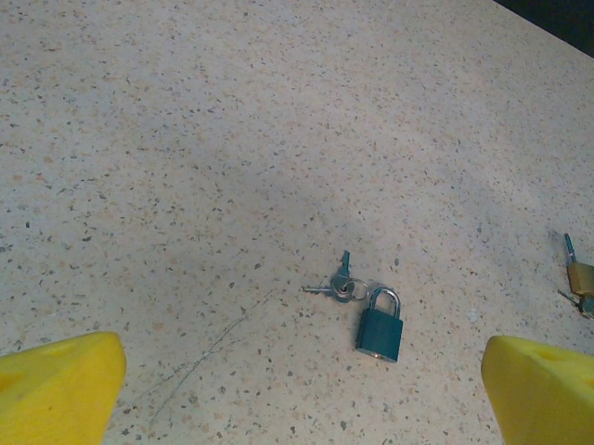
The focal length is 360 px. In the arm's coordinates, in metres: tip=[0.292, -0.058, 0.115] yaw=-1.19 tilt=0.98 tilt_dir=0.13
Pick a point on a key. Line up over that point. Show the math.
Key: pixel (341, 275)
Going straight down, the gripper lands at: (231, 377)
Gap right in the image ~ 0.061 m
Gap up in the image ~ 0.058 m
Image right, in the arm's axes = (cos(yaw), sin(yaw)) = (cos(-1.19), sin(-1.19)) = (0.372, -0.928)
Image up, in the arm's axes = (-sin(yaw), cos(yaw)) = (0.928, 0.372)
Move = gap right * image right + gap up * image up = 0.061 * (0.372, -0.928) + 0.058 * (0.928, 0.372) = (0.077, -0.035) m
Target = tip + move = (0.292, -0.058) + (0.077, -0.035) = (0.369, -0.093) m
Length of the move = sqrt(0.077**2 + (-0.035)**2) = 0.085 m
Lined up before moving (within 0.02 m)? 0.085 >= 0.02, so no
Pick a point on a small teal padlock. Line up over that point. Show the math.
Small teal padlock: pixel (379, 326)
Going straight down, the gripper lands at: (231, 377)
Gap right in the image ~ 0.081 m
Gap up in the image ~ 0.028 m
Image right, in the arm's axes = (cos(yaw), sin(yaw)) = (cos(-1.19), sin(-1.19)) = (0.372, -0.928)
Image up, in the arm's axes = (-sin(yaw), cos(yaw)) = (0.928, 0.372)
Move = gap right * image right + gap up * image up = 0.081 * (0.372, -0.928) + 0.028 * (0.928, 0.372) = (0.056, -0.065) m
Target = tip + move = (0.292, -0.058) + (0.056, -0.065) = (0.348, -0.123) m
Length of the move = sqrt(0.056**2 + (-0.065)**2) = 0.086 m
Lined up before moving (within 0.02 m)? 0.086 >= 0.02, so no
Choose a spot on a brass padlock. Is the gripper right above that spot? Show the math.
Brass padlock: pixel (582, 279)
Going straight down, the gripper lands at: (231, 377)
Gap right in the image ~ 0.264 m
Gap up in the image ~ 0.075 m
Image right, in the arm's axes = (cos(yaw), sin(yaw)) = (cos(-1.19), sin(-1.19)) = (0.372, -0.928)
Image up, in the arm's axes = (-sin(yaw), cos(yaw)) = (0.928, 0.372)
Move = gap right * image right + gap up * image up = 0.264 * (0.372, -0.928) + 0.075 * (0.928, 0.372) = (0.168, -0.217) m
Target = tip + move = (0.292, -0.058) + (0.168, -0.217) = (0.460, -0.275) m
Length of the move = sqrt(0.168**2 + (-0.217)**2) = 0.274 m
Lined up (within 0.02 m)? 0.274 >= 0.02, so no
